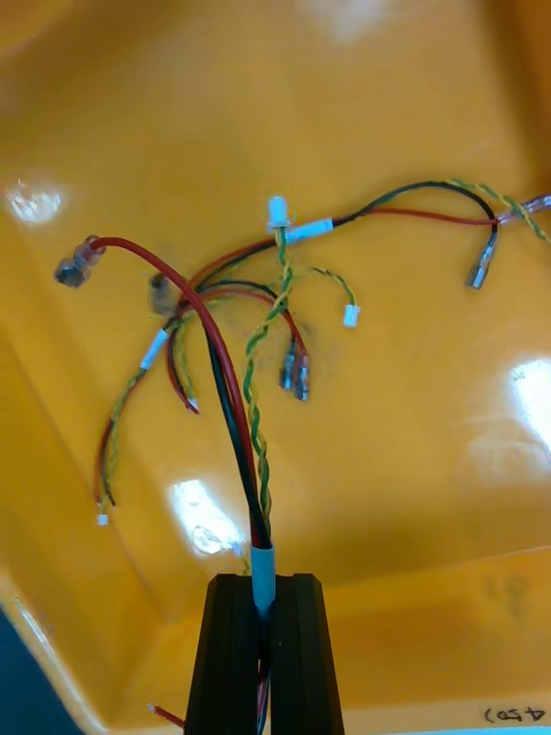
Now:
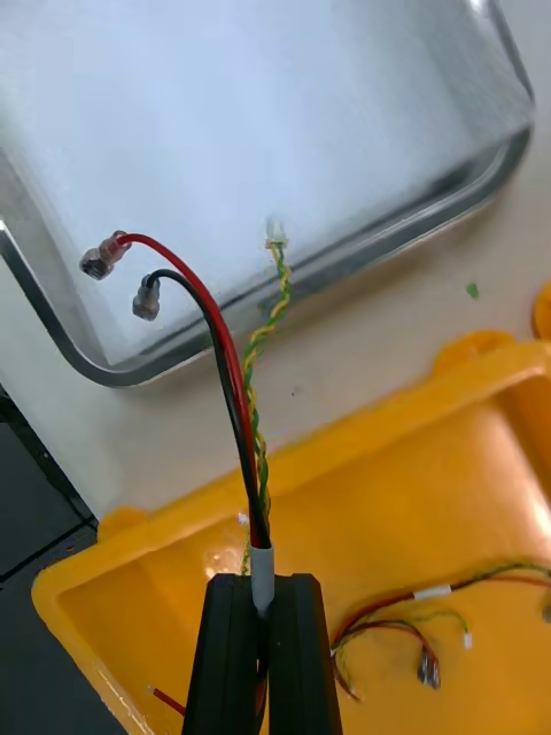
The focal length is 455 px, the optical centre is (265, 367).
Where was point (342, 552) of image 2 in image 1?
[186, 168]
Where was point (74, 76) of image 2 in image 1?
out of view
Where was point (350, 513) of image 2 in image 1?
[198, 95]
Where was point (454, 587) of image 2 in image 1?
[336, 222]
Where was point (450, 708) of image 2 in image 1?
[323, 437]
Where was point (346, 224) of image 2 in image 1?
out of view
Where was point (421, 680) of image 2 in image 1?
[283, 383]
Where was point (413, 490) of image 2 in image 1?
[290, 47]
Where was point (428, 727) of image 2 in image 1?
[292, 467]
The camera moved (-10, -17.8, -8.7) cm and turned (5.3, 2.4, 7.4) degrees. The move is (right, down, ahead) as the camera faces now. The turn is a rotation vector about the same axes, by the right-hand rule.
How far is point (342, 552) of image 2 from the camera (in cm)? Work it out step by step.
Same point in image 1: (186, 168)
Lens distortion: small
Corrected for the turn = (186, 168) rotated by (-5.3, -2.4, -7.4) degrees = (148, 227)
Disparity in y = 227 - 552 = -325 px
Pixels from centre = 227 - 367 = -140 px
Depth = (focal length * move down - pixels from centre * move ahead) / disparity = (455 * (-17.8) - (-140) * (-8.7)) / (-325) = (-8099 - 1218) / (-325) = -9317 / (-325) = 28.7 cm
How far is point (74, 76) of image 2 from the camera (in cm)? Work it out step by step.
Same point in image 1: out of view, so can't triangulate
Depth ≈ 23.9 cm
